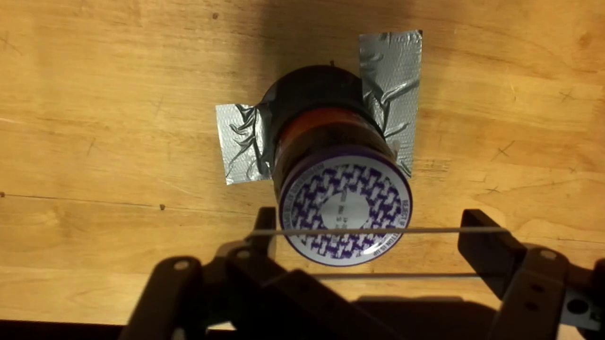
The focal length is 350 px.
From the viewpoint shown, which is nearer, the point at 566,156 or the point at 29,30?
the point at 29,30

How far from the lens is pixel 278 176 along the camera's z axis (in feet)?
0.62

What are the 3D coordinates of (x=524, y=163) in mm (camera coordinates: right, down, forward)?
(200, -8, 315)

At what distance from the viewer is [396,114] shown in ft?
0.95

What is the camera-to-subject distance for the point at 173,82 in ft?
0.88

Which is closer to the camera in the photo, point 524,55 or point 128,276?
point 524,55

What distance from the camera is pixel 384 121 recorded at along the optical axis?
29.0cm

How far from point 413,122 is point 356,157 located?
0.15 m

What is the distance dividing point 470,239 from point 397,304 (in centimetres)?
7.4

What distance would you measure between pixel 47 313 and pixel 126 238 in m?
0.13

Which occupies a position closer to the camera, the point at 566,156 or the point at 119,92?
the point at 119,92

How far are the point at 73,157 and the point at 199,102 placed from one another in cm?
11.8

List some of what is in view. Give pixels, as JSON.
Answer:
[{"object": "rubber band", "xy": [436, 229]}]

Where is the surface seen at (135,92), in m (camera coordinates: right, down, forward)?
(-0.131, -0.062, 0.271)

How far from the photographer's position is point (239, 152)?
0.969 feet

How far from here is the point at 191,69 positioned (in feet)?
0.87

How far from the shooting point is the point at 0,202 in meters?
0.30

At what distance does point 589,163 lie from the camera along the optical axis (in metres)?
0.32
